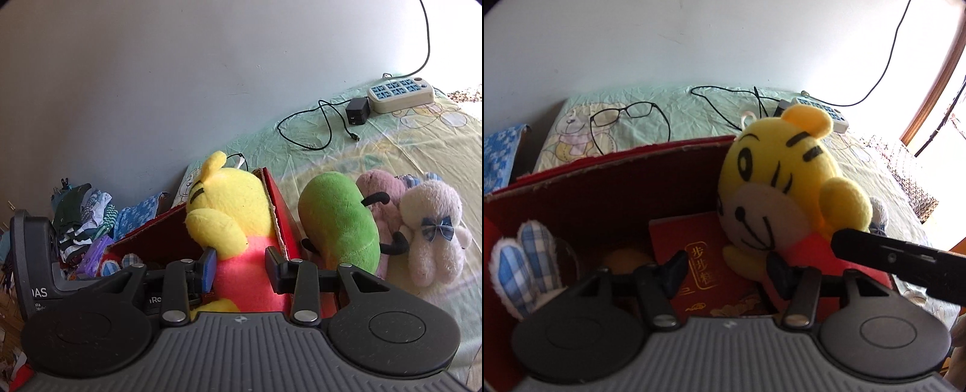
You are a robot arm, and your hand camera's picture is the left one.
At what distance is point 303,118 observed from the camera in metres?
0.563

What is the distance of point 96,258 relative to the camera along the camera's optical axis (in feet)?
1.784

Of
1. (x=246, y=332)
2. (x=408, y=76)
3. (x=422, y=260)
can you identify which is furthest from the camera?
(x=408, y=76)

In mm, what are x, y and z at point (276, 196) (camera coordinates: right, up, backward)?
(32, 0, -215)

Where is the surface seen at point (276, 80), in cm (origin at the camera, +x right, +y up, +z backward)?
(9.1, 31.7, -55.2)

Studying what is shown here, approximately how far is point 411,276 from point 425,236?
0.144 ft

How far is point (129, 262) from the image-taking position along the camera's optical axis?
0.284 metres

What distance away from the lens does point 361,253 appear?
16.2 centimetres

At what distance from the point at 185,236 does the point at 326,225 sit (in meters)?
0.195

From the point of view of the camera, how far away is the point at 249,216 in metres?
0.163

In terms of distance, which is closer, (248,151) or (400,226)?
(400,226)

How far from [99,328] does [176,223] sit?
256 mm

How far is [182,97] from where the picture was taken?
591 millimetres

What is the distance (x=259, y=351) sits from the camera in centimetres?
4.3

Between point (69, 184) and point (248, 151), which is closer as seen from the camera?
point (248, 151)

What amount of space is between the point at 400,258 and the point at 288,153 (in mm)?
333

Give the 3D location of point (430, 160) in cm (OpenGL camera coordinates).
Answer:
(30.6, 5.8, -26.7)

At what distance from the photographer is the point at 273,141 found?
56.0 cm

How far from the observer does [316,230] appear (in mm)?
211

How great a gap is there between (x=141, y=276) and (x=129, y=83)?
671 mm

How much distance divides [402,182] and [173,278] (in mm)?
299

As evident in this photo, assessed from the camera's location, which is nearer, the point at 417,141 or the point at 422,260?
the point at 422,260

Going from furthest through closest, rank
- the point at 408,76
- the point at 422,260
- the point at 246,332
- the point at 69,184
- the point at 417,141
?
the point at 69,184 → the point at 408,76 → the point at 417,141 → the point at 422,260 → the point at 246,332
